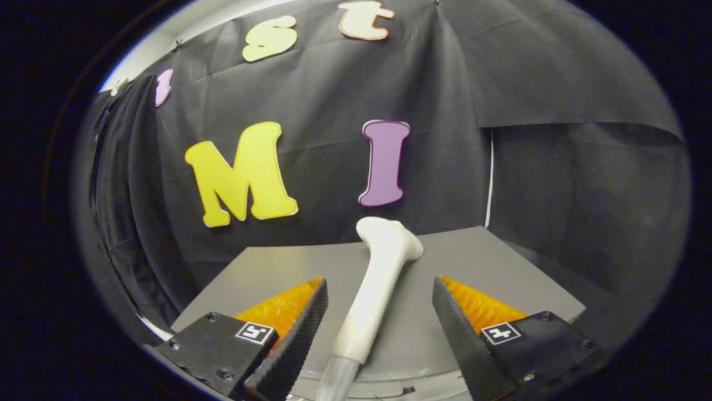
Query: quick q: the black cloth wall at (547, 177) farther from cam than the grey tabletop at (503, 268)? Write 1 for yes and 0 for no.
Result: 1
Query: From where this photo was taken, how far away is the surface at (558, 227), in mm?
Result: That's 320 mm.
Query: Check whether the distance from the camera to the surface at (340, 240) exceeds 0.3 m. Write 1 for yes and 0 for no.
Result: 1
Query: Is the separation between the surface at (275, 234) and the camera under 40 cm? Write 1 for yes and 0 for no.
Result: 0
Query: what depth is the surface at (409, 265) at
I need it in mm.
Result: Maybe 294 mm.
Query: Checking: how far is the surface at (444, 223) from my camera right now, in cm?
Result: 63.0 cm from the camera.
